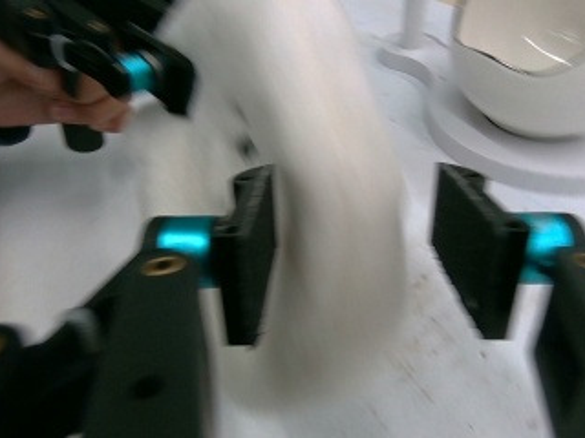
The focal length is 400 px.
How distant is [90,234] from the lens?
265 mm

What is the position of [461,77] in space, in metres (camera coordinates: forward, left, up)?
(0.255, -0.112, 0.094)

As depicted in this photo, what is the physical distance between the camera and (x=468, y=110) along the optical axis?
28.7cm

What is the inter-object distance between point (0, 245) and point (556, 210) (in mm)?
348

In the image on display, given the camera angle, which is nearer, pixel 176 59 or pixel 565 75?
pixel 176 59

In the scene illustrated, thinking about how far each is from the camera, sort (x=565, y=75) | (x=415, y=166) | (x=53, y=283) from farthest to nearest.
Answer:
(x=415, y=166) > (x=53, y=283) > (x=565, y=75)

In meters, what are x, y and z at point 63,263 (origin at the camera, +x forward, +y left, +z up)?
(0.250, 0.138, -0.027)

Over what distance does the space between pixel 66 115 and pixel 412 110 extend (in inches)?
9.59

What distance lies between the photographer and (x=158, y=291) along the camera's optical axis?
68 millimetres

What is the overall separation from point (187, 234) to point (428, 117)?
0.840ft

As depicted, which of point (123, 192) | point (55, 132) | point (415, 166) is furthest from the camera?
point (55, 132)

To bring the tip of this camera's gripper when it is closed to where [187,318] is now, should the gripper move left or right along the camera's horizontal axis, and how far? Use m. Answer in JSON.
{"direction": "left", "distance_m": 0.033}

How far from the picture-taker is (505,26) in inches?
10.74

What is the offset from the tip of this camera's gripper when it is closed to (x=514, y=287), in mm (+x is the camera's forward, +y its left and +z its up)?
(-31, -29, -8)

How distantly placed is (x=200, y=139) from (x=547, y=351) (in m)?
0.145

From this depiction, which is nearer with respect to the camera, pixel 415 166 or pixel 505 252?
pixel 505 252

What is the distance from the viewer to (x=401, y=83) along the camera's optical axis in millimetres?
351

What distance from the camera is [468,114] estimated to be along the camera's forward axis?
28.4 centimetres

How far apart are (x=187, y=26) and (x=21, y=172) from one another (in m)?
0.238

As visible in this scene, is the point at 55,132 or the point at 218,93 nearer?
the point at 218,93

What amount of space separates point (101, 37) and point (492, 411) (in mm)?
225

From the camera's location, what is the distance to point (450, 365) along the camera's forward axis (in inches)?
6.78

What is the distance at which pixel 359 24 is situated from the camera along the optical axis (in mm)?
460

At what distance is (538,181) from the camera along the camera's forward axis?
0.235 metres

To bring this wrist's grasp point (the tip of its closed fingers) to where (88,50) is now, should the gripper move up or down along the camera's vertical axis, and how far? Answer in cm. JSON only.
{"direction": "up", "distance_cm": 7.7}

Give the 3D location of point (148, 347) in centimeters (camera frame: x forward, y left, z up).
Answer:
(5.7, 2.0, -1.8)

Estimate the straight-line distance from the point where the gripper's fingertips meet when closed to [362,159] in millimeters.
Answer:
23
